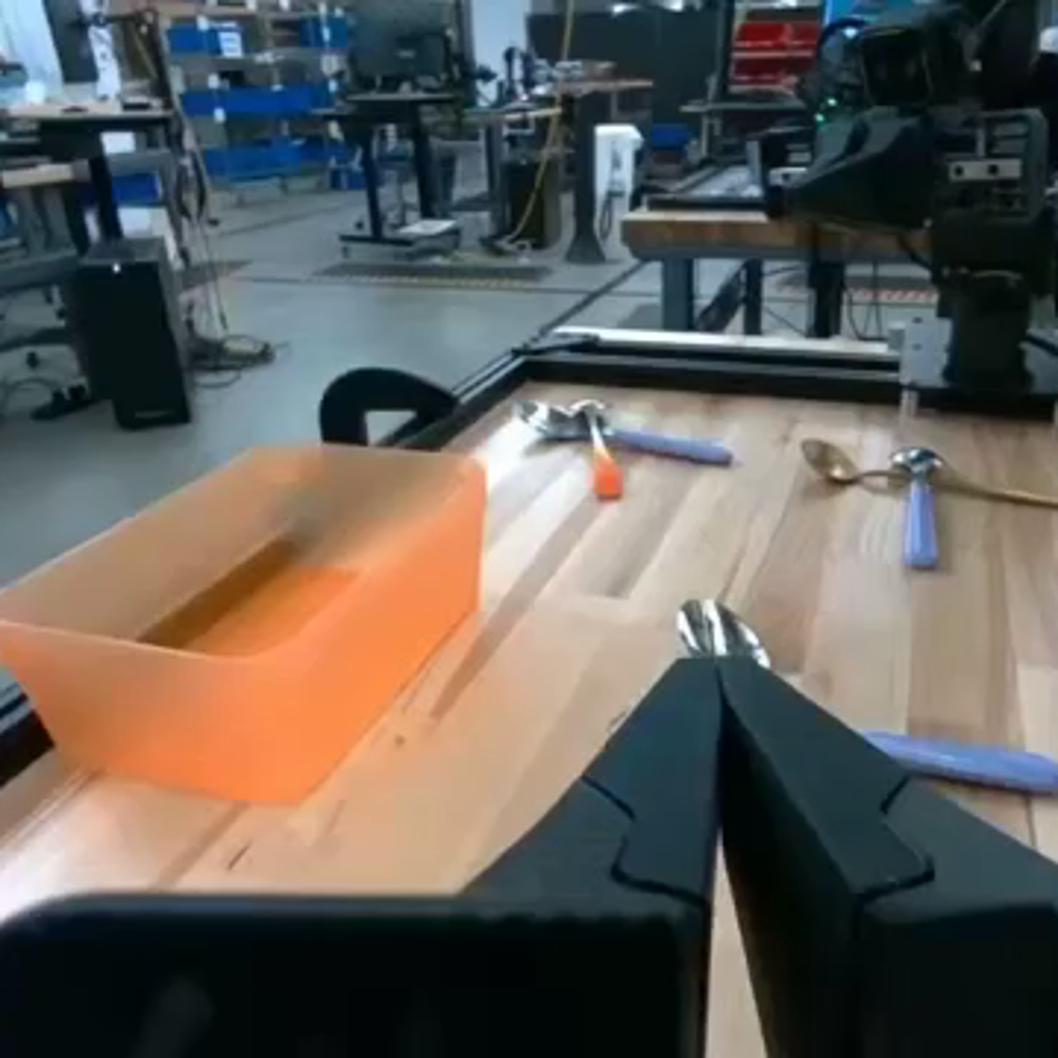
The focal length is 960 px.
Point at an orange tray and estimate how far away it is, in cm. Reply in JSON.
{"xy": [207, 677], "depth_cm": 30.6}
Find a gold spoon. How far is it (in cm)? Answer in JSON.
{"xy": [827, 459], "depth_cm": 59.9}
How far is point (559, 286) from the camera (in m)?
4.901
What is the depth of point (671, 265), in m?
1.809
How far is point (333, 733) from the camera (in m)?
0.347
